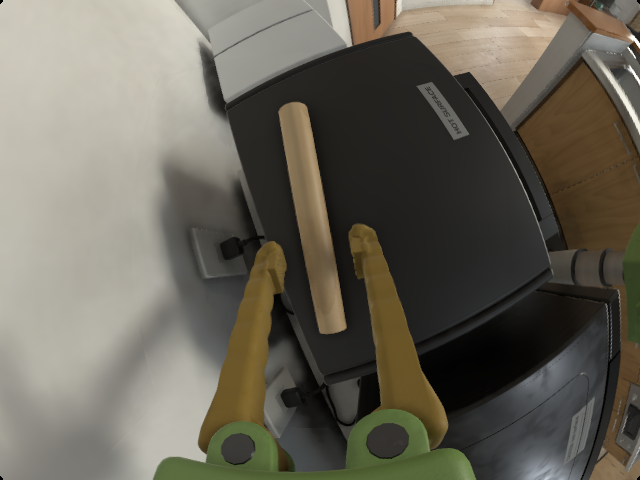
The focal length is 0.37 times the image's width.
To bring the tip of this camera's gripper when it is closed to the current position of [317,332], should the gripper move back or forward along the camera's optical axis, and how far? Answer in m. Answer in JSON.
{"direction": "forward", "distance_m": 0.024}

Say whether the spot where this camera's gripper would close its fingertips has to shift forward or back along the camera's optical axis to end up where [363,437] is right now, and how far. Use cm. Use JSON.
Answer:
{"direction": "back", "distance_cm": 13.4}

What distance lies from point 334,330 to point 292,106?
19.3 cm

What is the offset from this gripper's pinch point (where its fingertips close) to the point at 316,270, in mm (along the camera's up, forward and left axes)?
(-15, 4, 0)

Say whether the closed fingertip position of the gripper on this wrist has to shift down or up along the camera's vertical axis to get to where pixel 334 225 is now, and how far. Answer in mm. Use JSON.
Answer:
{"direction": "up", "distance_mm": 20}

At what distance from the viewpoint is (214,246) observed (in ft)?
1.05

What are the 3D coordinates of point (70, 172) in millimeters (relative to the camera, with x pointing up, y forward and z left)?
(61, 125, 226)

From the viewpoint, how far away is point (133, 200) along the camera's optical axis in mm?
205

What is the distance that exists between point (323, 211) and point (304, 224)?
0.72 inches

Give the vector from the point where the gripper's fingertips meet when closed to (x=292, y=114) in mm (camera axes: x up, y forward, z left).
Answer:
(118, 18, 22)

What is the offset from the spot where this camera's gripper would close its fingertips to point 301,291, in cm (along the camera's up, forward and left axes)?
(-3.7, 3.0, 1.4)

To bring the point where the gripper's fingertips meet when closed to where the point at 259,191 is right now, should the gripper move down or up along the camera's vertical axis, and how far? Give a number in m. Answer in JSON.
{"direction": "up", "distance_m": 0.053}

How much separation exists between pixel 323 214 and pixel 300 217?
1.8 cm

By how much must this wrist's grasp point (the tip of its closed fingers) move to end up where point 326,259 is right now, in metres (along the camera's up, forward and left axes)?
(-0.007, 0.006, -0.007)

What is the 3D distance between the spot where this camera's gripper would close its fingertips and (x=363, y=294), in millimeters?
57

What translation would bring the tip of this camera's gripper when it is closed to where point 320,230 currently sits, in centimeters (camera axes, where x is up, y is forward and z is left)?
(1.5, 0.8, -0.3)

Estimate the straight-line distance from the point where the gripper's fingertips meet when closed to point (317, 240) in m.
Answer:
0.009

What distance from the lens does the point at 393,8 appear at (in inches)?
45.99

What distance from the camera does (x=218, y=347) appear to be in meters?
0.25

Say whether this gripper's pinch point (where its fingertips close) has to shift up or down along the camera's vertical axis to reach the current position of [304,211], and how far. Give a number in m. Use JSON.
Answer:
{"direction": "up", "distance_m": 0.029}
